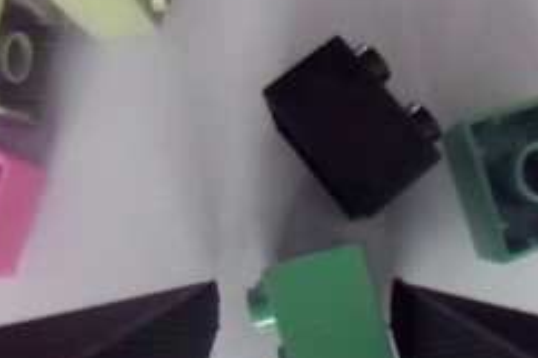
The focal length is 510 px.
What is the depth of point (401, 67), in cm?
12.7
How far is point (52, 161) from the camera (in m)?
0.125
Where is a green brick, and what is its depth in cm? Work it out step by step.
Pixel: (314, 301)
Edge pixels: (281, 348), (382, 318)
Apparent size = √((382 − 281)² + (348 − 318)²) = 105 px
True size ≈ 1.9 cm
Depth = focal length × true size / apparent size = 510 × 1.9 / 105 = 9.2 cm
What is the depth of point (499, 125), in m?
0.108
